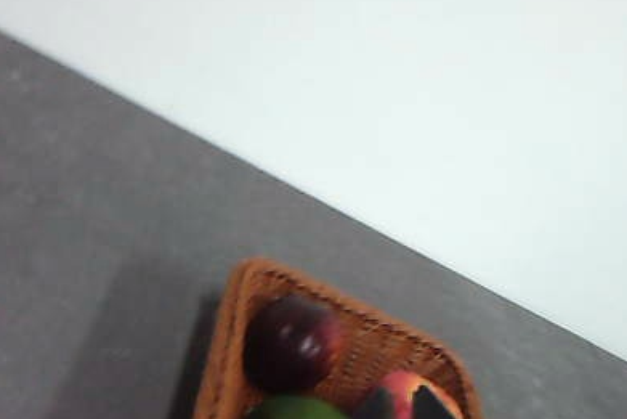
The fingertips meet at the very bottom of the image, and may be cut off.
Which direction, left or right, aligns the end effector with the dark red fruit at <297, 336>?
Left
